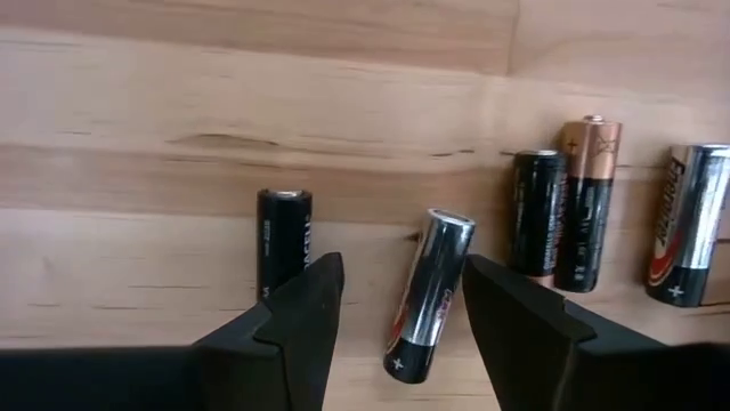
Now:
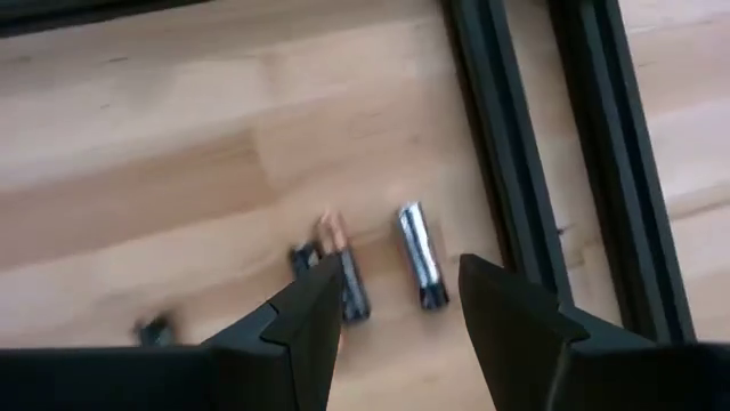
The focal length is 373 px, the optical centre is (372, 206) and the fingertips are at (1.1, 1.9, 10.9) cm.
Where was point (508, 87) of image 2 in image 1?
out of view
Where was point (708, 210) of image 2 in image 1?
out of view
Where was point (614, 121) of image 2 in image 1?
out of view
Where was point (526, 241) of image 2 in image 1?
out of view
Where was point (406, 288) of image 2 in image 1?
[637, 257]
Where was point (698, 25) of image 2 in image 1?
out of view
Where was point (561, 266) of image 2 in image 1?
out of view
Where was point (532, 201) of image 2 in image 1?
out of view
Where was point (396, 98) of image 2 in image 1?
out of view
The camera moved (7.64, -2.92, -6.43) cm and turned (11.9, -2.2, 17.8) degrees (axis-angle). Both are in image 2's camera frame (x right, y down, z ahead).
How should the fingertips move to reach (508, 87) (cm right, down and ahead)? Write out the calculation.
Match in image 1: out of view, so can't triangulate
Depth by eye ≈ 17.3 cm
Right of the camera = (x - centre x) × depth / focal length = (508 - 372) × 17.3 / 373 = 6.3 cm
Down from the camera = (y - centre y) × depth / focal length = (87 - 206) × 17.3 / 373 = -5.5 cm
From the fingertips = (right, down, depth) - fingertips = (6.3, -5.5, 17.3) - (1.1, 1.9, 10.9) = (5.2, -7.4, 6.4) cm
Is that point where the fingertips would close? no
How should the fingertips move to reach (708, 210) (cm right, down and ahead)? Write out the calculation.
Match in image 1: out of view, so can't triangulate
Depth by eye ≈ 18.9 cm
Right of the camera ≈ 17.3 cm
Down from the camera ≈ 0.2 cm
From the fingertips = (right, down, depth) - fingertips = (17.3, 0.2, 18.9) - (1.1, 1.9, 10.9) = (16.2, -1.7, 8.0) cm
Is that point where the fingertips would close? no
